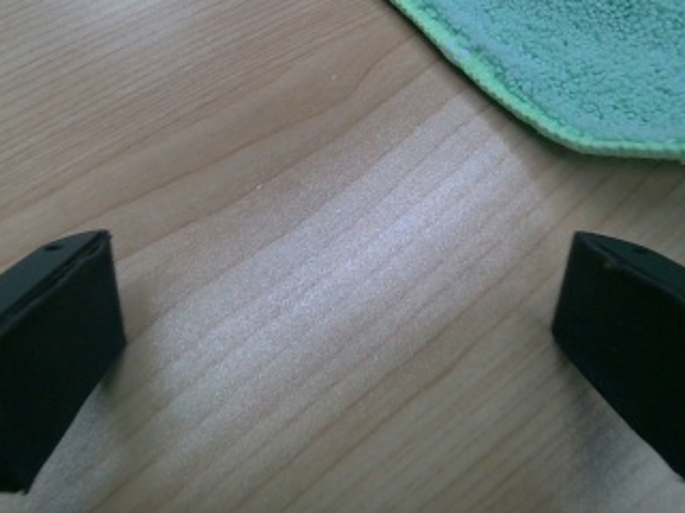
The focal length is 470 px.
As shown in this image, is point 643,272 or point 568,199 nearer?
point 643,272

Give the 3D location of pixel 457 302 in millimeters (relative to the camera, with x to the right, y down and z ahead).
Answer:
(25, 10, 104)

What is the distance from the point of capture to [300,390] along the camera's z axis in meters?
0.095

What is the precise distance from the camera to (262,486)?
0.087 meters

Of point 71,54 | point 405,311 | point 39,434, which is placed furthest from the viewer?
point 71,54

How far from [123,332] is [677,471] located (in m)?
0.097

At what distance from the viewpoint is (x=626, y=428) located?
3.83 inches

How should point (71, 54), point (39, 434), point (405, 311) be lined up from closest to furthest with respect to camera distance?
point (39, 434) → point (405, 311) → point (71, 54)

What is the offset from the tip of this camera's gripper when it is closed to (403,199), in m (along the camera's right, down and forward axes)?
(0.013, -0.016, 0.001)

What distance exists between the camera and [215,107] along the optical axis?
0.119 metres

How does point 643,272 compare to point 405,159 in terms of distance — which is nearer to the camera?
point 643,272

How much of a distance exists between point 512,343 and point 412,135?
5.6 cm

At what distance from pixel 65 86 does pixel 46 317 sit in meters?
0.084

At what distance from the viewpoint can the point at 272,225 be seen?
108 millimetres

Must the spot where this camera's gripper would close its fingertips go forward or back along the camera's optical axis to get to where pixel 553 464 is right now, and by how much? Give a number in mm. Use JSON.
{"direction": "back", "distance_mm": 18}

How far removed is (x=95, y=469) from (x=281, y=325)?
0.045 m

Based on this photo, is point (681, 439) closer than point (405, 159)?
Yes

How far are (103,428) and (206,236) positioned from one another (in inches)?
1.78

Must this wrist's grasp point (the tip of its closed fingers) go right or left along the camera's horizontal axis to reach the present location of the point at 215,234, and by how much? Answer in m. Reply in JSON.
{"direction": "left", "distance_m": 0.031}

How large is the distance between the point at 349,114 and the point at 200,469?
0.090 meters

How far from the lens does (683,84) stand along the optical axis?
0.130 metres

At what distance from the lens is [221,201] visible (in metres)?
0.109

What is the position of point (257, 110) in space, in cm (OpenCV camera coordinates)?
(-2.2, -3.8, 12.0)

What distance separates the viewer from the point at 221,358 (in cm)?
9.5

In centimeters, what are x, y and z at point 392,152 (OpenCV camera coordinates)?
(1.2, -2.6, 11.8)

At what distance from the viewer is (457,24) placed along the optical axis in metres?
0.132

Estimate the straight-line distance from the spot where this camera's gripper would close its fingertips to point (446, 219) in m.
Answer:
0.025
